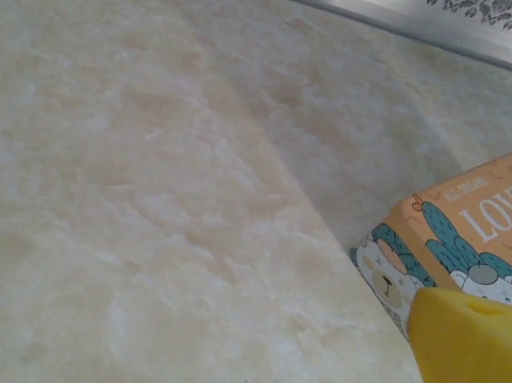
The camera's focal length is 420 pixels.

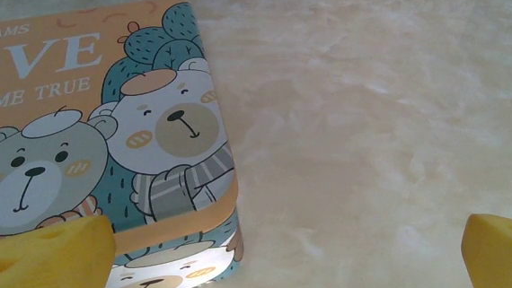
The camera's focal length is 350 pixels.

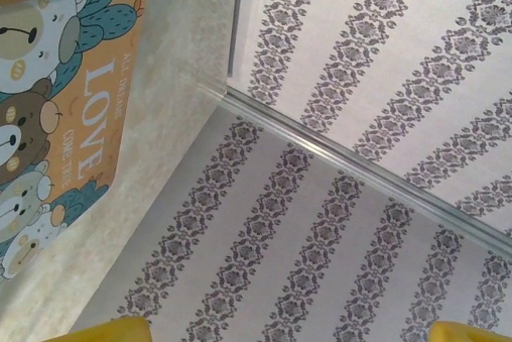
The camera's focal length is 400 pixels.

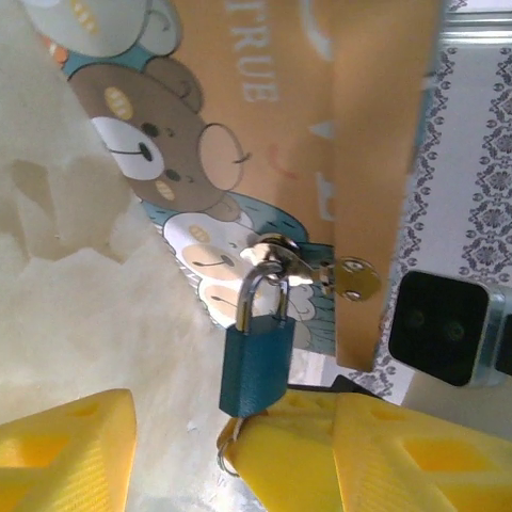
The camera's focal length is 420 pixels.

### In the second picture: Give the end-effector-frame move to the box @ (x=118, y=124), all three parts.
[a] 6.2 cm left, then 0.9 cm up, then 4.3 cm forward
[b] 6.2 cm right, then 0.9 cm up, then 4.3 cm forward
[a]

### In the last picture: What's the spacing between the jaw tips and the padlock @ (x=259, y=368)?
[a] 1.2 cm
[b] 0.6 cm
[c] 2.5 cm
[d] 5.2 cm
[c]

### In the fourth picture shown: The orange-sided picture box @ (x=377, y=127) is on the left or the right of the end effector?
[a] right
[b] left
[a]

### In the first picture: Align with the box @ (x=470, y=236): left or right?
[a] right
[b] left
[a]

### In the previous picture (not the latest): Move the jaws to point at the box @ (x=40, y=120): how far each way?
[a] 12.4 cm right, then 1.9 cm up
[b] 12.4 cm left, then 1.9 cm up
[b]

